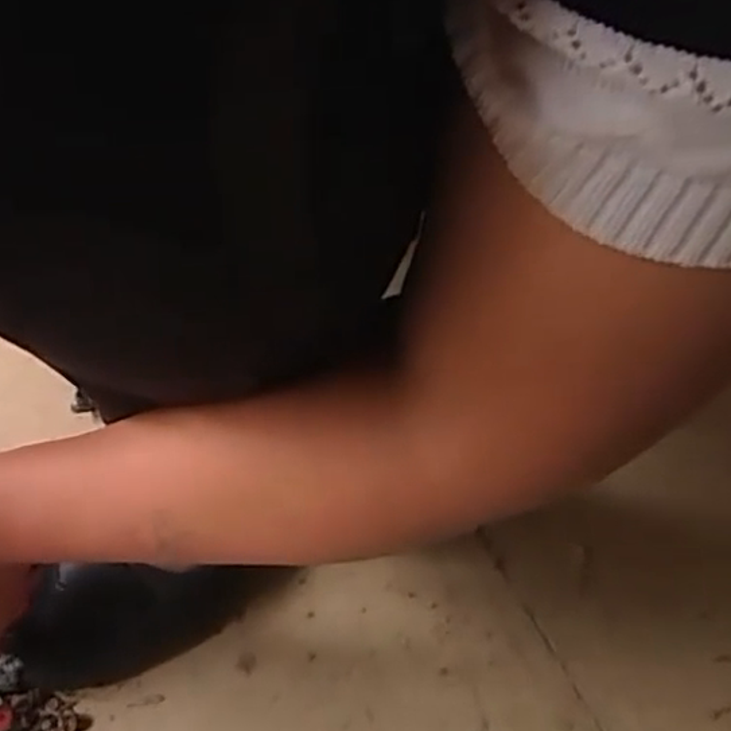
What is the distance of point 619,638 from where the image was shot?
48.3 centimetres

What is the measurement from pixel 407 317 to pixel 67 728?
30.8 centimetres

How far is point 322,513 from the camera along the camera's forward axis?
9.49 inches

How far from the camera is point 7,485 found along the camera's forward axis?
0.992ft

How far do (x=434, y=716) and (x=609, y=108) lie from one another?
36.0 cm

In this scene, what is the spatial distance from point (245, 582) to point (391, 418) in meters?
0.27

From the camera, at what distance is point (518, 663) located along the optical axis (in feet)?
1.52

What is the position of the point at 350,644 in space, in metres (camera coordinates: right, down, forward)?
(-0.008, 0.152, 0.450)

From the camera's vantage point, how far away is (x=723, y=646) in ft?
1.61

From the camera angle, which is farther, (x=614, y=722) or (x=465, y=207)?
(x=614, y=722)

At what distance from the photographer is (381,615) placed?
46.5 cm

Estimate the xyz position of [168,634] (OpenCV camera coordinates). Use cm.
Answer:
(-10.0, 13.7, 41.0)

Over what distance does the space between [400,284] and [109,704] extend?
1.020ft

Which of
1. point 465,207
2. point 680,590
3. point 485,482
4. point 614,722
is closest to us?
point 465,207

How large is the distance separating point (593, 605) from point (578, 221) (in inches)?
14.92

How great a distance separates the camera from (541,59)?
150 mm

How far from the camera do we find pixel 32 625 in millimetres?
409

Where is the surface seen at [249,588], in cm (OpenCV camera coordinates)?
(-6.5, 12.7, 46.3)

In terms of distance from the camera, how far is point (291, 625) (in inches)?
17.85

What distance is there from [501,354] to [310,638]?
0.30 meters

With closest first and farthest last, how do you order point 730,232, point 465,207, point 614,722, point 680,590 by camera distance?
point 730,232, point 465,207, point 614,722, point 680,590

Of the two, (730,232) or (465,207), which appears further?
(465,207)
